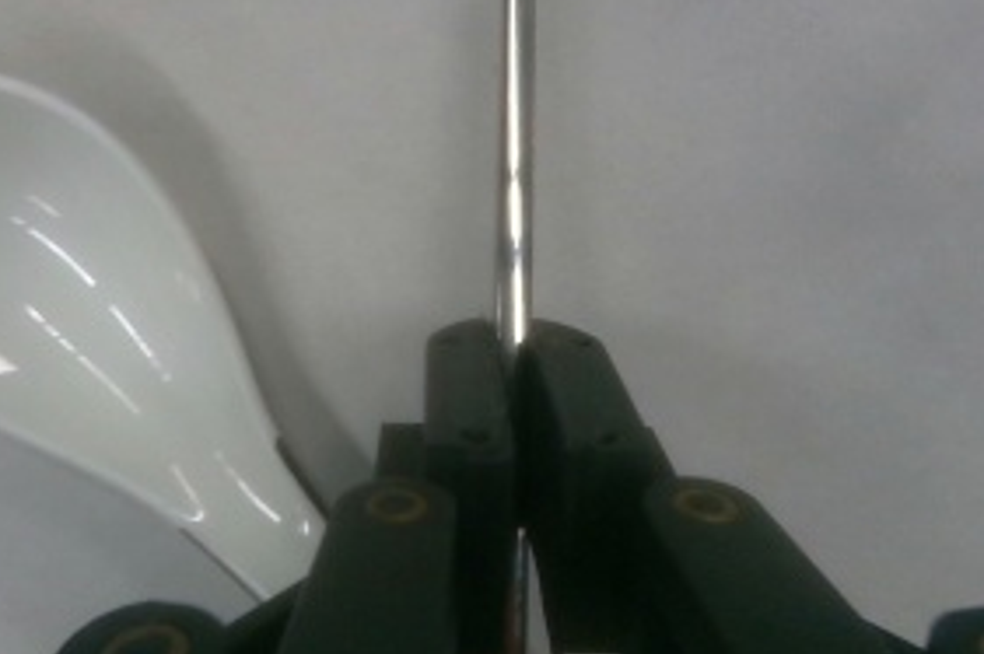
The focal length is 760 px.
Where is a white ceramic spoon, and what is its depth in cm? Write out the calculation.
Pixel: (12, 260)
Edge pixels: (9, 432), (160, 192)
Size in the image = √((160 - 9)² + (432 - 192)²) = 284 px
Real size ≈ 4.0 cm
Distance from the camera = focal length × real size / size in the image = 760 × 4.0 / 284 = 10.7 cm
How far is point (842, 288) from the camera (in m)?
0.114
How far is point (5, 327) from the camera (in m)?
0.104
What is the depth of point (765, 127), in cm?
11.3
